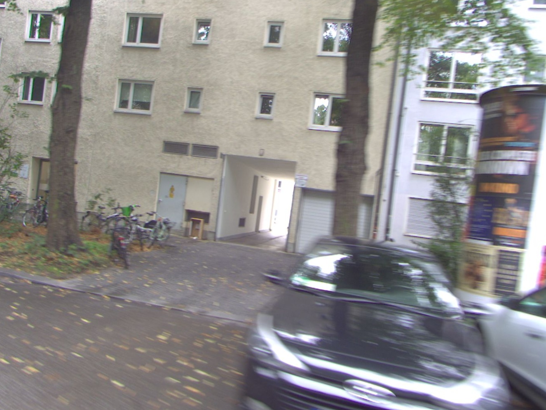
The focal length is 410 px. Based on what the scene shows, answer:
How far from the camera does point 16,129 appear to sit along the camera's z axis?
18581 mm

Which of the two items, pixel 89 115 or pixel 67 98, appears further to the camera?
pixel 89 115

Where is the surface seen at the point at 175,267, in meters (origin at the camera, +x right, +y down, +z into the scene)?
(-2.36, 1.44, 9.71)

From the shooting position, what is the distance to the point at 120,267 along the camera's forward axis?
878 centimetres

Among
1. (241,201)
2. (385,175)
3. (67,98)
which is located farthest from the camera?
(241,201)

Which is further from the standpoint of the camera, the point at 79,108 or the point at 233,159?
the point at 233,159

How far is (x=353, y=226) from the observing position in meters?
7.34

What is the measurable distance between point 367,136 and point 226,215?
1080 centimetres

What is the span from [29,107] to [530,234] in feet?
65.4

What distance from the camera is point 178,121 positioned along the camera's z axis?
1708 cm

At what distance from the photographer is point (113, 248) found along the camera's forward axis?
980 centimetres

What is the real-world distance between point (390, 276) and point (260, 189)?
59.8 feet

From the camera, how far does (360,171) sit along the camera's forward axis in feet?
24.3

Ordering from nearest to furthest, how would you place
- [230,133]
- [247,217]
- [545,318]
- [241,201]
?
[545,318], [230,133], [241,201], [247,217]

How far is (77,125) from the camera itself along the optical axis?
28.7 ft

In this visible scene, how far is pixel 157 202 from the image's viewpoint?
17169mm

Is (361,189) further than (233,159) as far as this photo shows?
No

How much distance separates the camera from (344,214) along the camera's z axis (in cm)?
735

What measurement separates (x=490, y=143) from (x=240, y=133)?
1075 centimetres

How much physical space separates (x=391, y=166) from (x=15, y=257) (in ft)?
40.6

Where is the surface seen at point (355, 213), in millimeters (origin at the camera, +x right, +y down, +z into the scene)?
(1481, 143, 7358)

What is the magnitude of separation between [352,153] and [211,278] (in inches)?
160

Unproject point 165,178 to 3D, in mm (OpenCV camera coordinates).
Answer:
(-4553, -1079, 17184)
